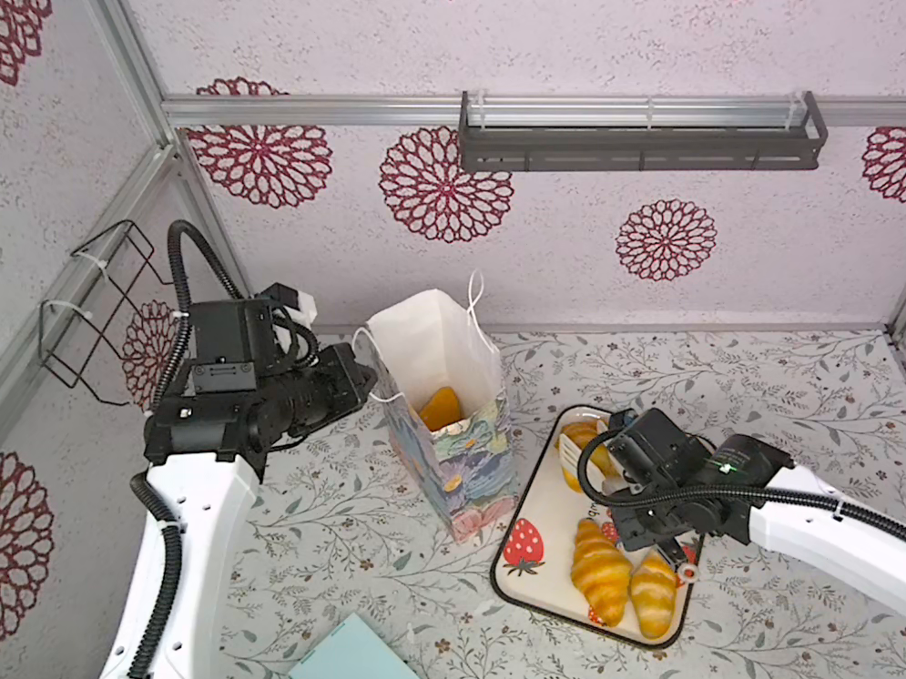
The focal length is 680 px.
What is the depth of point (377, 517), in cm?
99.8
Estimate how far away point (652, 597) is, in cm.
88.5
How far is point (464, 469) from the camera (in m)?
0.857
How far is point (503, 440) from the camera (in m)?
0.874
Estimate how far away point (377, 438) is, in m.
1.093
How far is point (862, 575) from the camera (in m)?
0.499
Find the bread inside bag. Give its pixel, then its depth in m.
(444, 406), 1.042 m
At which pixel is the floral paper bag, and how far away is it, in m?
(433, 359), 1.017 m
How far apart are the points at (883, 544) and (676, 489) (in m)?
0.177
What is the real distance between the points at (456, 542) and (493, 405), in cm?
26.2
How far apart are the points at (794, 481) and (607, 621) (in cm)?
42.2
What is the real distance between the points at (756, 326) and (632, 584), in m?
0.595
